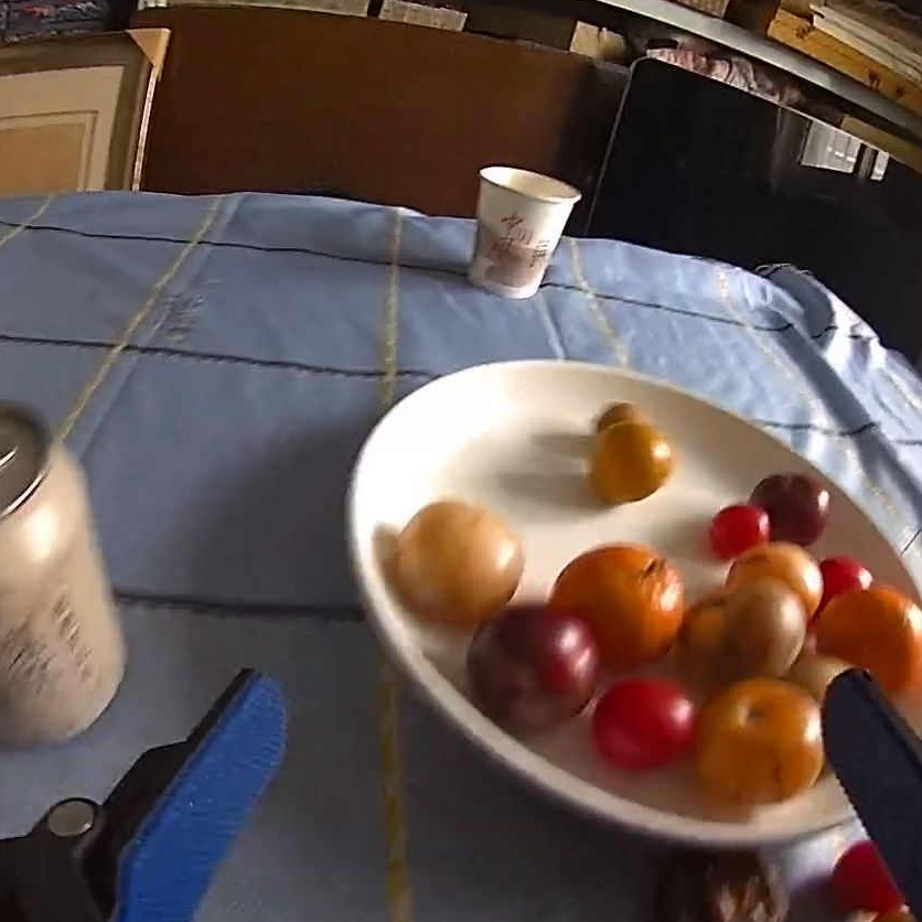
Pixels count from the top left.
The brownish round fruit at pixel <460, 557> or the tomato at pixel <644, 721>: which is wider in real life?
brownish round fruit
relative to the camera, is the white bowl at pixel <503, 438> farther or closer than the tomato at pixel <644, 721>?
farther
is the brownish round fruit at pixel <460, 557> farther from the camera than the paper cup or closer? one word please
closer
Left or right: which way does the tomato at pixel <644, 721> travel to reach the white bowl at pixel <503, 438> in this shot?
left
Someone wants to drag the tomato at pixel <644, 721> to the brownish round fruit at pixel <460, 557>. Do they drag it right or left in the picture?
left
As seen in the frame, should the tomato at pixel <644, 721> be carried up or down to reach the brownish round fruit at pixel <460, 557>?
up
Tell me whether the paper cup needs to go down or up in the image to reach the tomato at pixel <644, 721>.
down
